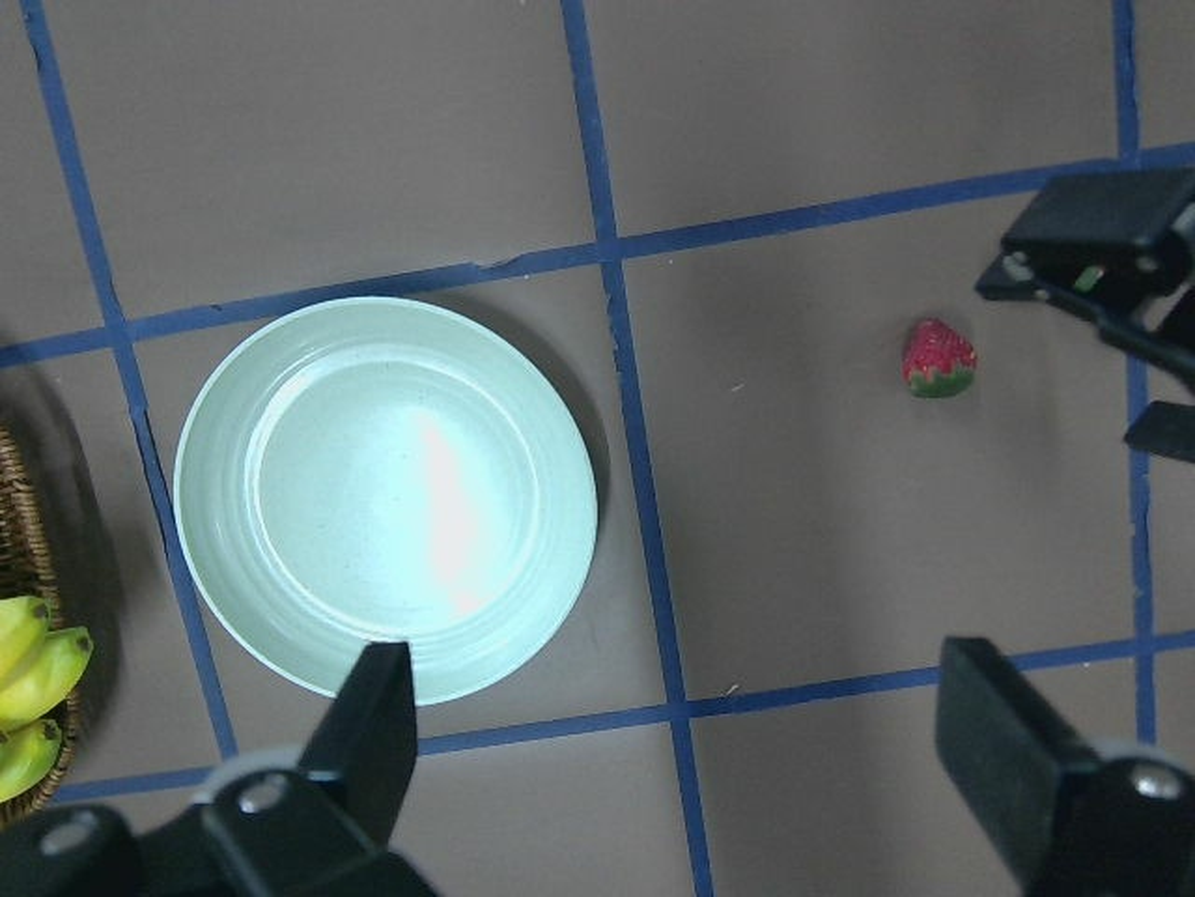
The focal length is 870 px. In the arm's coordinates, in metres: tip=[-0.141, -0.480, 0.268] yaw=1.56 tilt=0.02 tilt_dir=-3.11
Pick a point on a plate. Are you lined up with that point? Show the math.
Plate: at (383, 475)
Where the gripper would land: (649, 423)
Error right in the picture: about -0.130 m
Error up in the picture: about -0.022 m
Picture right, in the arm's axes = (cos(yaw), sin(yaw)) = (cos(1.56), sin(1.56)) = (0.011, 1.000)
Picture up, in the arm's axes = (-sin(yaw), cos(yaw)) = (-1.000, 0.011)
Move = error right * picture right + error up * picture up = -0.130 * (0.011, 1.000) + (-0.022) * (-1.000, 0.011) = (0.021, -0.130) m
Target = tip + move = (-0.141, -0.480) + (0.021, -0.130) = (-0.120, -0.610) m
Distance to move = sqrt(0.021^2 + (-0.130)^2) = 0.132 m
Lined up (within 0.02 m)? 0.132 >= 0.02, so no
